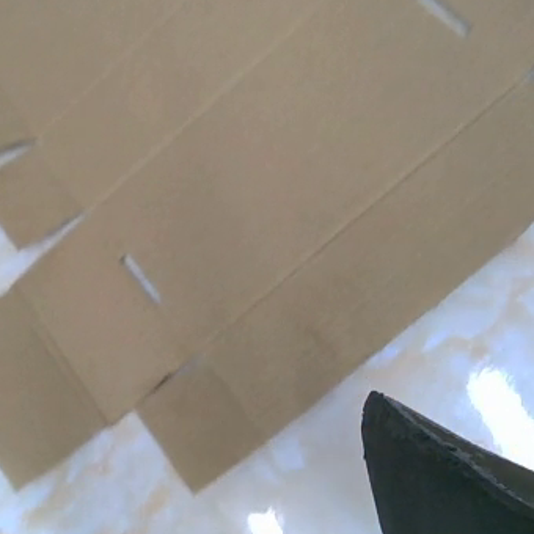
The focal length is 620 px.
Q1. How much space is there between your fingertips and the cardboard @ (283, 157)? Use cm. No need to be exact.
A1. 16

